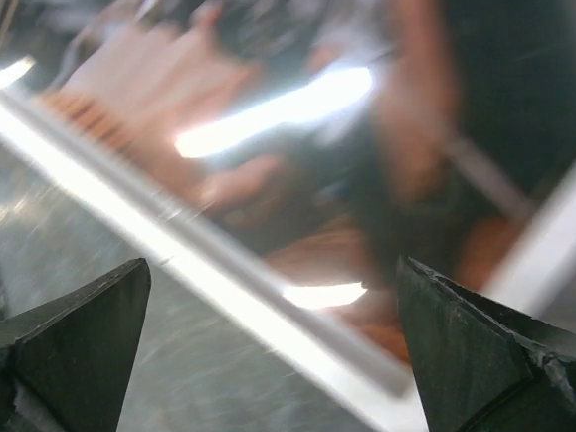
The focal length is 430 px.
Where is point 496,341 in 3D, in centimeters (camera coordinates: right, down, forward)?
(3.9, 2.4, 8.1)

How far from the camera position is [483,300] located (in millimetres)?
103

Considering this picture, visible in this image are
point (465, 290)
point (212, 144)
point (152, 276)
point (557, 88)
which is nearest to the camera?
point (465, 290)

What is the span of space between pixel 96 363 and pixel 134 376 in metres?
0.242

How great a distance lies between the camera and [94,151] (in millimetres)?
313

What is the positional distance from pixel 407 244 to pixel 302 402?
125 millimetres

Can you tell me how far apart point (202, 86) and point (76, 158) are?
11.5cm

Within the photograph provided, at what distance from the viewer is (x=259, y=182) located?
275 mm

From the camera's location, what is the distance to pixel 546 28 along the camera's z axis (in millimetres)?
226

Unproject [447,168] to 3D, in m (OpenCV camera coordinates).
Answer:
(0.089, -0.026, 0.243)

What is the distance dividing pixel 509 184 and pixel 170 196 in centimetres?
21.0

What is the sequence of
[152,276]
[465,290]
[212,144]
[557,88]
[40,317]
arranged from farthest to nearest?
[152,276]
[212,144]
[557,88]
[465,290]
[40,317]

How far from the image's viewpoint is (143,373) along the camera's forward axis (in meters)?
0.316

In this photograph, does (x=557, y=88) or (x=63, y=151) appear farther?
(x=63, y=151)

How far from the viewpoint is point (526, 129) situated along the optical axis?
231 mm

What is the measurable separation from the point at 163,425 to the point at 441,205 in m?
0.251

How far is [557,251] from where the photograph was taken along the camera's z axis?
9.07 inches

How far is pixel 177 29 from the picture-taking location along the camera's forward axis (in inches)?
11.25

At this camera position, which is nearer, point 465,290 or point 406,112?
point 465,290

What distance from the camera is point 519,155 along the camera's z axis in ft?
0.762

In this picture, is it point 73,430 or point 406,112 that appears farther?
point 406,112

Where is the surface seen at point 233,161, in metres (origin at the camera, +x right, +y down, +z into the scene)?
(-0.036, -0.035, 0.280)
